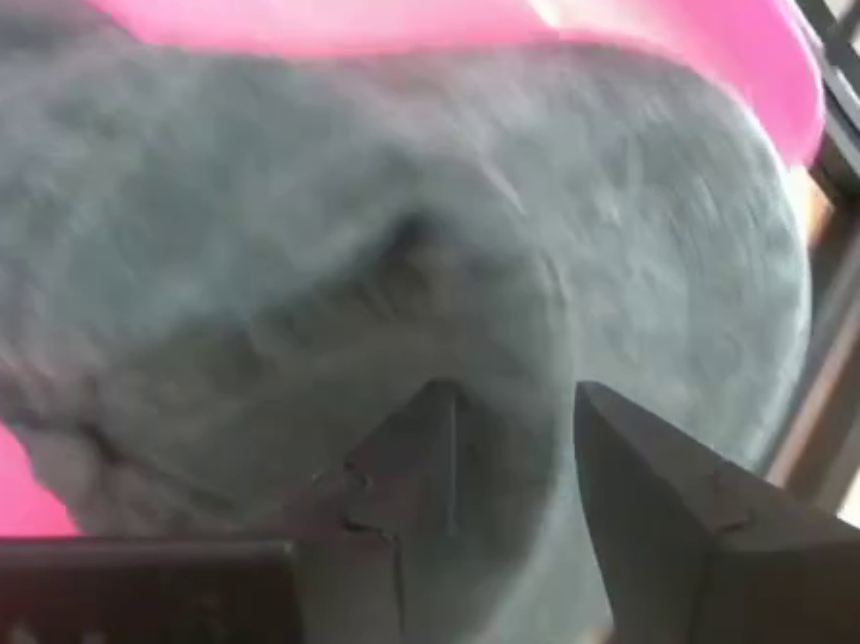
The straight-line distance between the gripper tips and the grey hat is 0.069 m.
